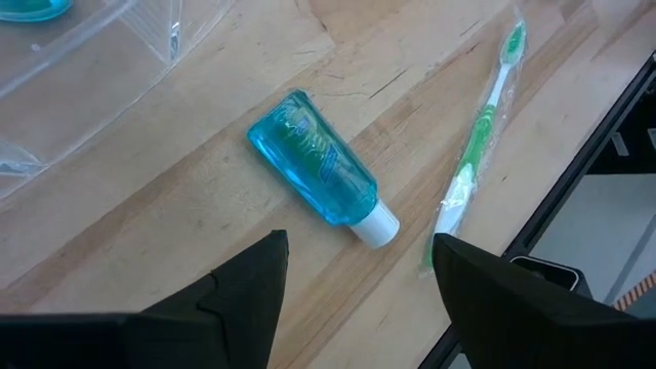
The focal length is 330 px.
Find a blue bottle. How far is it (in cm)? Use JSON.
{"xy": [320, 170], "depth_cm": 16.0}
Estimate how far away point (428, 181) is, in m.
0.213
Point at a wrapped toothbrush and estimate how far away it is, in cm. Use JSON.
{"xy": [474, 165], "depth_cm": 21.5}
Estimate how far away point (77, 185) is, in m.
0.135
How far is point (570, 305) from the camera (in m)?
0.061
